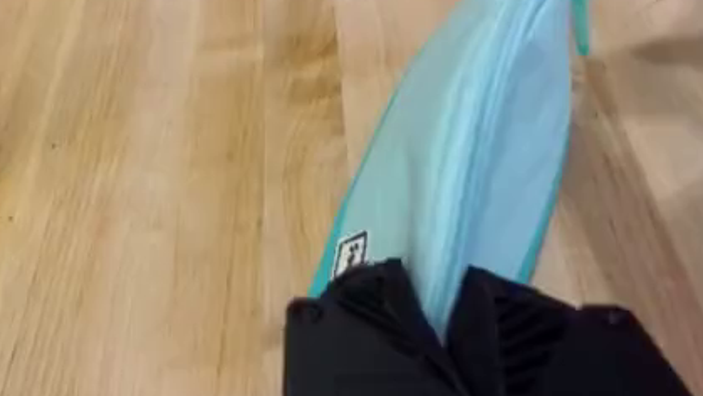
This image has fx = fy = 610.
The distance between the camera and the bag seen at (472, 121) comes out to 201 mm.
The distance from pixel (492, 84) to pixel (646, 368) is 102 mm.
Between pixel (235, 380) and pixel (15, 14), the greater distance from the camera belongs to pixel (15, 14).
In this image, the depth of pixel (646, 368) is roughly 140 mm.
A string stretched from the bag seen at (472, 121) to pixel (15, 14) would measure 391 mm.
